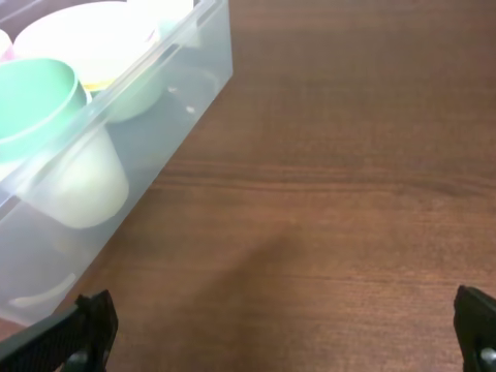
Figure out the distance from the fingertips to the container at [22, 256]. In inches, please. Roughly 6.4 inches.
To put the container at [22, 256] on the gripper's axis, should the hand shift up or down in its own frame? Down.
